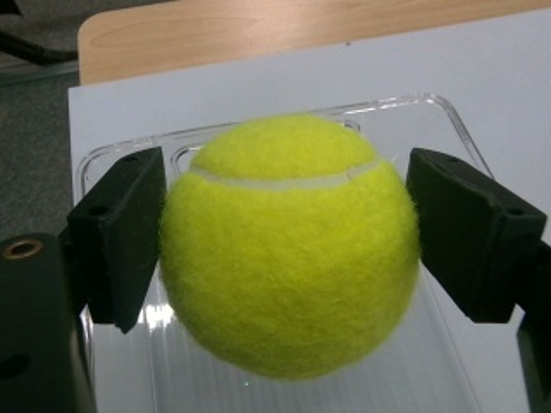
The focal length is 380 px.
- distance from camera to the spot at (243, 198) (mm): 66
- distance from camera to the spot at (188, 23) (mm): 309
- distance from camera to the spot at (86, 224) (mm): 71
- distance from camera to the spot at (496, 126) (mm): 248
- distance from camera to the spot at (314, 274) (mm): 63
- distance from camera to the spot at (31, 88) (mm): 1057
